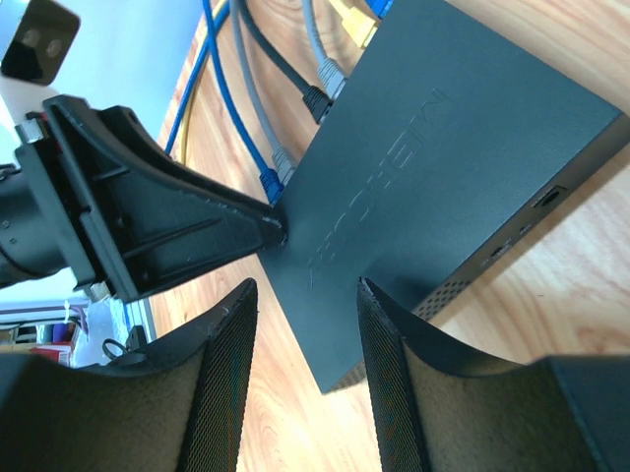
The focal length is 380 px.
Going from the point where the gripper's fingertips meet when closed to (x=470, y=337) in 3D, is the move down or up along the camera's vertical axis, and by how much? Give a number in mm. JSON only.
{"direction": "down", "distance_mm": 21}

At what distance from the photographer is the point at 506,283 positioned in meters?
0.142

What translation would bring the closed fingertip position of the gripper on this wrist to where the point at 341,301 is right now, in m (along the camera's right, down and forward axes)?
(0.015, 0.010, 0.025)

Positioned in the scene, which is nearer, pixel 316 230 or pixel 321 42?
pixel 316 230

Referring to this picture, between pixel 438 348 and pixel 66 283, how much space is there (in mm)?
739

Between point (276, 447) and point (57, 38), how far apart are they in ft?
0.889

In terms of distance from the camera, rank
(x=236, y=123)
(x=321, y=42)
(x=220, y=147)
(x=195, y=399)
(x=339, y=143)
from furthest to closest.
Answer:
(x=220, y=147), (x=236, y=123), (x=321, y=42), (x=339, y=143), (x=195, y=399)

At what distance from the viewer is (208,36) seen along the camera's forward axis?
303 mm

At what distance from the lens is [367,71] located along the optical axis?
0.538 ft

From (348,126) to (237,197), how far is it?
8.3cm

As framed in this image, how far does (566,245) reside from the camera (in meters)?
0.127

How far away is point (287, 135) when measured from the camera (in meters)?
0.252

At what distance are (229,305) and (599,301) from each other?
0.116m

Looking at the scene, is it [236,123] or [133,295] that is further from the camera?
[236,123]

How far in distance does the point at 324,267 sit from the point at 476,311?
69 mm

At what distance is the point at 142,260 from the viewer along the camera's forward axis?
19.2cm

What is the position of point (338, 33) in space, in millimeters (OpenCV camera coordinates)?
(16, -115, 217)

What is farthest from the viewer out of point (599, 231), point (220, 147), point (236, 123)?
point (220, 147)

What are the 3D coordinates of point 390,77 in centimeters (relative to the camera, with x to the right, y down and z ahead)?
(3.2, -6.4, 15.4)

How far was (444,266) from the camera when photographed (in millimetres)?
133

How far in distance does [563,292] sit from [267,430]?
0.689 feet

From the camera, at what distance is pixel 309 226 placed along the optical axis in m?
0.192

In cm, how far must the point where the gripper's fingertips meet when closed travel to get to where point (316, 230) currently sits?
4.5

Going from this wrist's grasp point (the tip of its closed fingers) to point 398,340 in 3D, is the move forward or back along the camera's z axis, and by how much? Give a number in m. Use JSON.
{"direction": "back", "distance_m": 0.063}

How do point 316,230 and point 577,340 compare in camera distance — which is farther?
point 316,230

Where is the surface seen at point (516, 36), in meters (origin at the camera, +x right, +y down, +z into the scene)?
(0.077, -0.074, 0.141)

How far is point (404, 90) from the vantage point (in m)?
0.149
